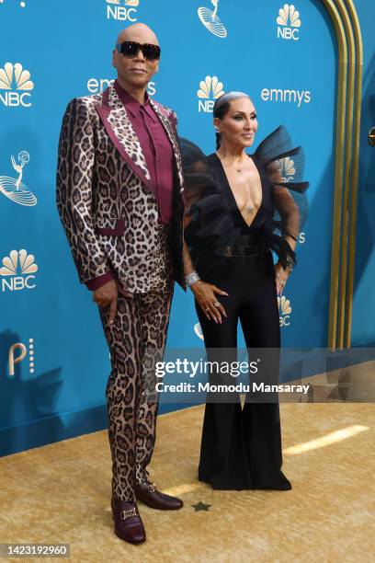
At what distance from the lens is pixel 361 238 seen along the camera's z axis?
4.41 meters

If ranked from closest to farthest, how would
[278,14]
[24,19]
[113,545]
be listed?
[113,545] < [24,19] < [278,14]

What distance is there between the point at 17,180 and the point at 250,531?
1.72 metres

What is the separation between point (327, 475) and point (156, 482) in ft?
2.36

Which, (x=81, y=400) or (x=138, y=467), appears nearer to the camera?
(x=138, y=467)

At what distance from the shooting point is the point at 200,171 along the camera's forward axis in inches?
102

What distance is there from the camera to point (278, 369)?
279 centimetres

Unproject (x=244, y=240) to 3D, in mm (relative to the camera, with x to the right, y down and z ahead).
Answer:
(215, -155, 2637)

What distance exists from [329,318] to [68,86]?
7.05 feet

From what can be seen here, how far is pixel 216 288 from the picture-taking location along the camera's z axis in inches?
104

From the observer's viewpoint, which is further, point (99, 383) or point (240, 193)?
point (99, 383)

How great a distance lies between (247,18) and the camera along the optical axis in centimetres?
365

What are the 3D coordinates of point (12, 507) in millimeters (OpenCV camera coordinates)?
(-665, 858, 2639)

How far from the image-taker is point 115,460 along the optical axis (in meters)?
2.46

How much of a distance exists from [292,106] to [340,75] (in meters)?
0.40

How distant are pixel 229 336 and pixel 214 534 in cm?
72

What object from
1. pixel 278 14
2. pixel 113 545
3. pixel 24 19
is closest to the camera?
pixel 113 545

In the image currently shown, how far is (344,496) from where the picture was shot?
274 centimetres

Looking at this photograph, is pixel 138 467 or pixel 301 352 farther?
pixel 301 352

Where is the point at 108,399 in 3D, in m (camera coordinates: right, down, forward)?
(-0.27, 0.41, 2.43)

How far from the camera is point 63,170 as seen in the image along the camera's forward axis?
225 cm

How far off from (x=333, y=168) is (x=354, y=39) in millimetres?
756

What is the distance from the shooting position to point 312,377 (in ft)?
13.7
